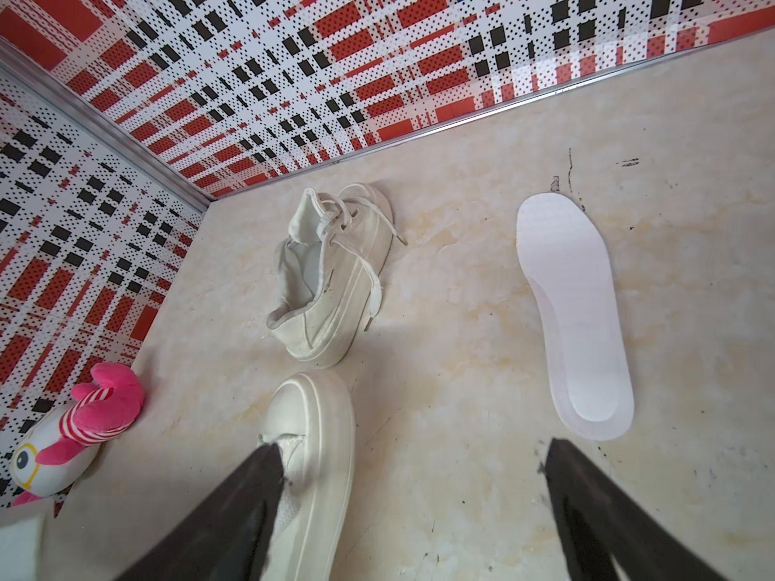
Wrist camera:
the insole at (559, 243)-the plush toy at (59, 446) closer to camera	the insole
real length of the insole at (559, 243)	244 millimetres
